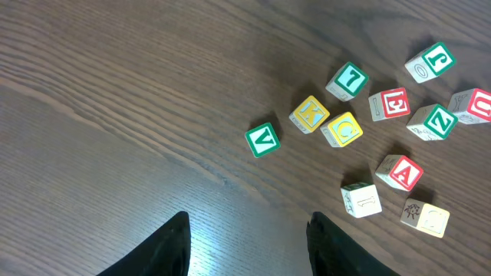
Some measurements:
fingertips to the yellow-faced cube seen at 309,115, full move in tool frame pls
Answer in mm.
right 68 millimeters, then down 25 millimeters, then forward 184 millimeters
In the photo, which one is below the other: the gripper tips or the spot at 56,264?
the spot at 56,264
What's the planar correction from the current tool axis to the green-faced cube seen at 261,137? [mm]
right 16 millimeters, then down 46 millimeters
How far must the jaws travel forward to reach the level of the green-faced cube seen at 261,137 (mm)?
172 millimeters
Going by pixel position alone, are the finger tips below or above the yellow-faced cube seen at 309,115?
below
